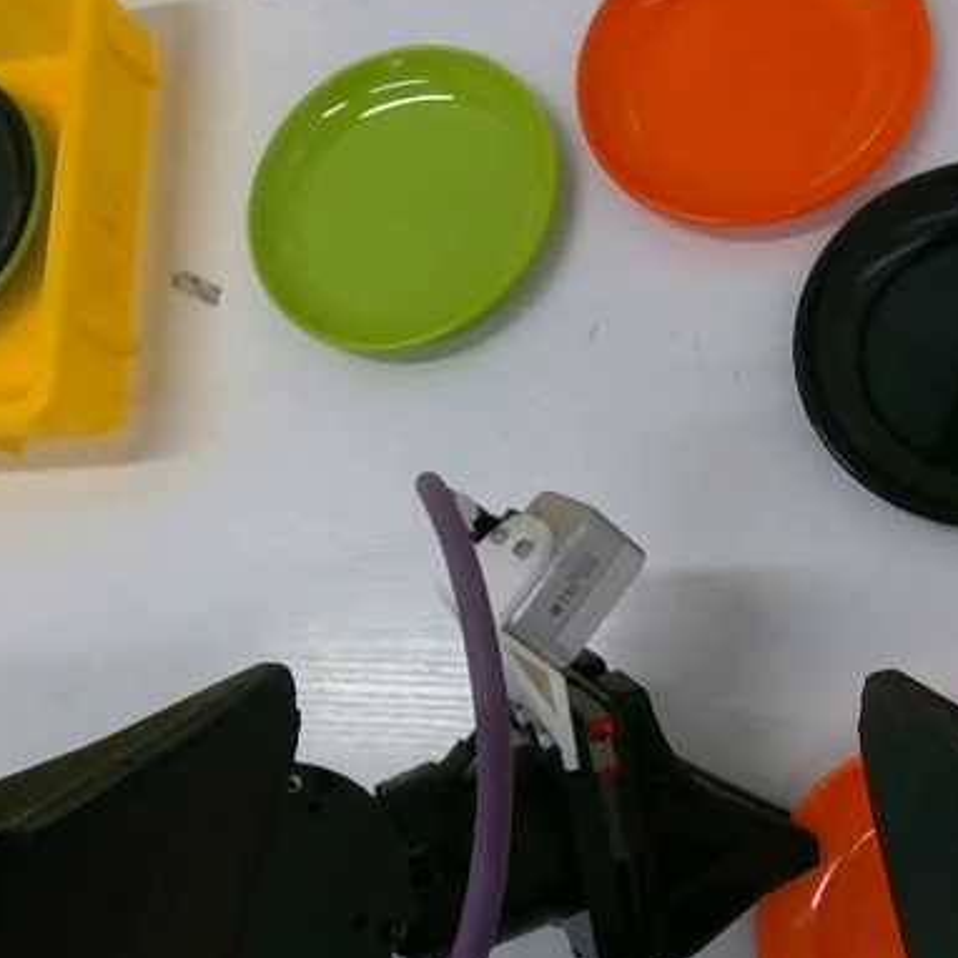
(1) Would cropping away the right half of the photo leave the orange plate at pixel (743,94) in it?
Solution: no
(2) Stitching this image onto the right end of a panorama, would the orange plate at pixel (743,94) sit nearer the stitch line than the far edge?
Solution: no
